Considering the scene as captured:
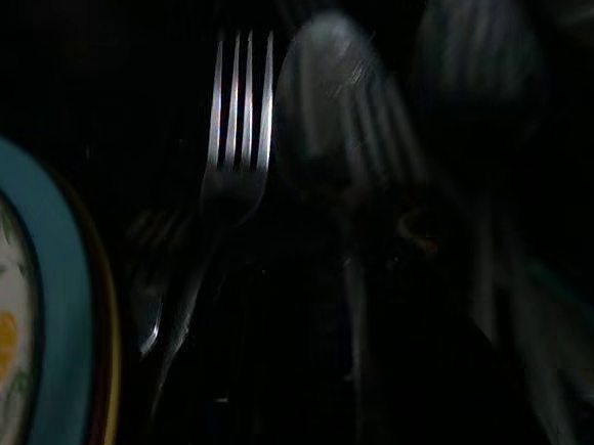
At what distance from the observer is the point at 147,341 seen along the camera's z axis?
0.093m

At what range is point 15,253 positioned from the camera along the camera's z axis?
4.15 inches

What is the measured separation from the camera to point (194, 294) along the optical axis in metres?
0.106

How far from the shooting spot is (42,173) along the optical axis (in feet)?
0.383

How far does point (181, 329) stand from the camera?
0.100 metres

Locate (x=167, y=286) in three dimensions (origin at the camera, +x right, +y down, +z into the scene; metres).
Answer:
(-0.032, 0.016, 0.103)

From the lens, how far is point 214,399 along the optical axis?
0.209 ft

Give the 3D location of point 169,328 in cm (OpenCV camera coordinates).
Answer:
(-3.0, 2.5, 9.8)

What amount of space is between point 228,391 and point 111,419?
0.111ft

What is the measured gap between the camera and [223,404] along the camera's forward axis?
0.063 meters

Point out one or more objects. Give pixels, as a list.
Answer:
- spoon [327, 98]
- fork [236, 192]

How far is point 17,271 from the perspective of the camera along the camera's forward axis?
103 millimetres
